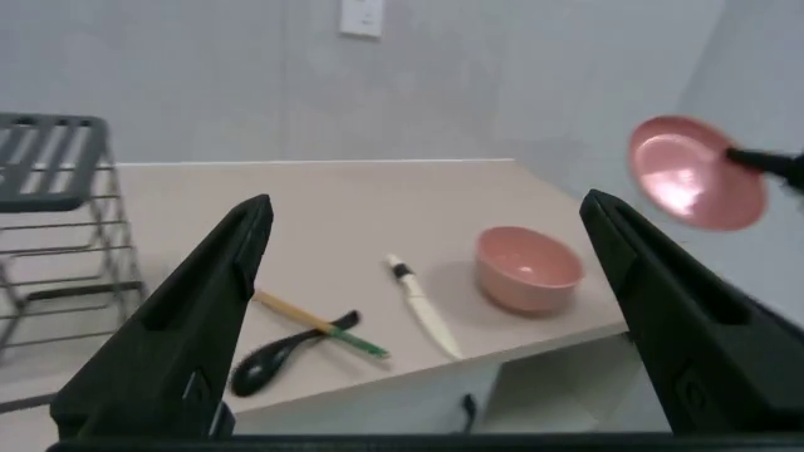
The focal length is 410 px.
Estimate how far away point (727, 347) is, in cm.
7.4
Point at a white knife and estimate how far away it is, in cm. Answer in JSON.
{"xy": [421, 305], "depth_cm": 52.5}
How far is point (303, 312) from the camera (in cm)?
47.3
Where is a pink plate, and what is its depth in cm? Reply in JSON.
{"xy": [695, 172], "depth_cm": 51.4}
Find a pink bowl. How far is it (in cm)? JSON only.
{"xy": [528, 265], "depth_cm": 61.9}
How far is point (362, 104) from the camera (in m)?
0.885
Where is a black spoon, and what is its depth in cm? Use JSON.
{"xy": [279, 359], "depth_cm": 40.3}
